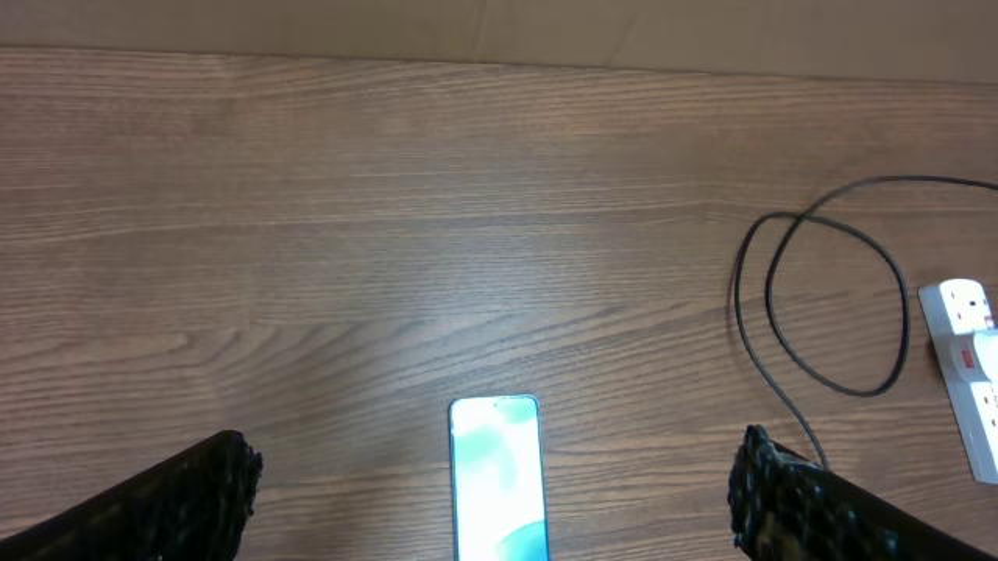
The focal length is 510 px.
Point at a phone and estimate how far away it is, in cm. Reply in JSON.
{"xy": [496, 462], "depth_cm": 42.3}
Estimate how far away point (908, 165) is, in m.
0.60
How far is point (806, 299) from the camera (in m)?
0.53
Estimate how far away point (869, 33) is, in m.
0.53
